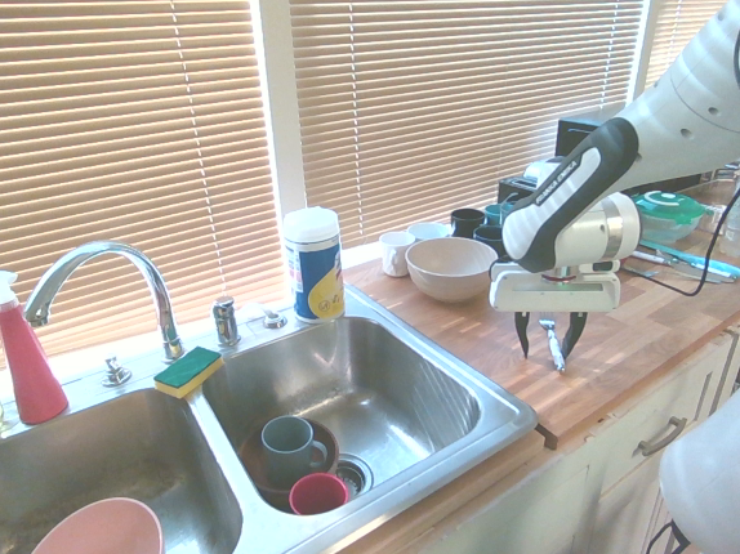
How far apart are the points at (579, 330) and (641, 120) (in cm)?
44.7
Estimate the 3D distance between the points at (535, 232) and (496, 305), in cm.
23.4
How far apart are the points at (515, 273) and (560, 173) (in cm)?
26.1
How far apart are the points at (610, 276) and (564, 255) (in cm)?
19.0
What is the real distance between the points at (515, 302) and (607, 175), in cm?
34.8
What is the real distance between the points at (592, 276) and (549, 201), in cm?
25.0
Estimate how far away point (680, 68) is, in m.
0.47
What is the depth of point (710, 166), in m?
0.50
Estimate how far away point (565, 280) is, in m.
0.80
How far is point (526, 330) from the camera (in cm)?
86.2
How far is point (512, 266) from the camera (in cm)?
82.6
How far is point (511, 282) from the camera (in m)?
0.82
